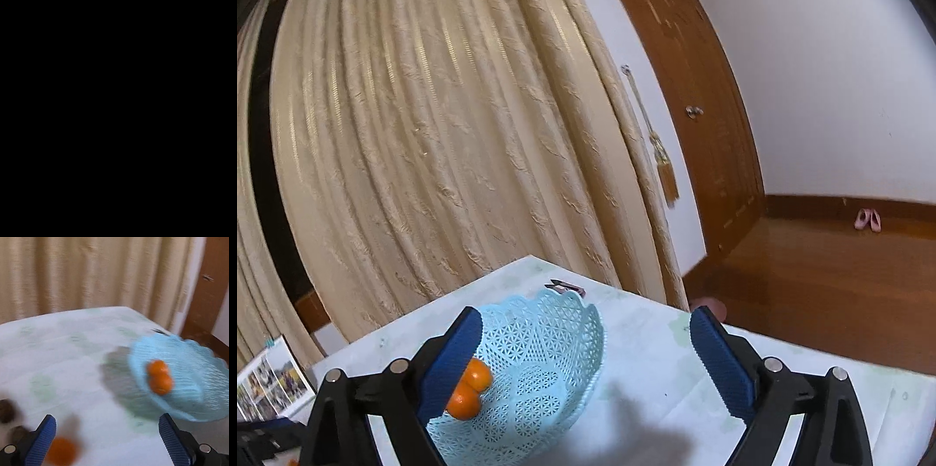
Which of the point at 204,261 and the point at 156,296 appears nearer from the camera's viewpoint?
the point at 156,296

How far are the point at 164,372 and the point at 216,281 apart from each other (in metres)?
1.847

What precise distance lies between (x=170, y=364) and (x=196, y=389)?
78 mm

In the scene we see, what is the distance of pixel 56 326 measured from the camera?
41.6cm

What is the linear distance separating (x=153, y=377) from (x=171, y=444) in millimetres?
199

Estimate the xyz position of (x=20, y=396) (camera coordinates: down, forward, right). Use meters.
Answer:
(0.070, 0.224, -0.155)

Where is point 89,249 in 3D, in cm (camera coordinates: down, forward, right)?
(-41.1, 54.2, -9.3)

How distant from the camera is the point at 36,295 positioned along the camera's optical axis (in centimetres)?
62.7

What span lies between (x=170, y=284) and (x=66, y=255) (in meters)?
0.612

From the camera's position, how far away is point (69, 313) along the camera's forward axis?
1.543ft

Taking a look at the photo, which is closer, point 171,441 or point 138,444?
point 171,441

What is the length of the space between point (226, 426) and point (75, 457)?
263mm

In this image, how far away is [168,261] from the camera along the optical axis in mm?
787

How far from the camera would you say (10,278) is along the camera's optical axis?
43.6cm

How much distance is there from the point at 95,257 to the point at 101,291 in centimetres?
24.9

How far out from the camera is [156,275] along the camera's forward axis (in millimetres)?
857

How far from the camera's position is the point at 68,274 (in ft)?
2.115

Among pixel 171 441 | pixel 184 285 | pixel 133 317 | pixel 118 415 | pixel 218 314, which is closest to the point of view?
pixel 171 441

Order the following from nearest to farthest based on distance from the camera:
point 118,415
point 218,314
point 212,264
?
1. point 118,415
2. point 212,264
3. point 218,314

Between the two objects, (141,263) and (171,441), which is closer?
(171,441)

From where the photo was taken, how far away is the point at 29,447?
0.062 meters

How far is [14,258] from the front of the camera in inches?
15.47

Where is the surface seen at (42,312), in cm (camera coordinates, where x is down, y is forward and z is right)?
(-18.1, 65.7, -31.7)
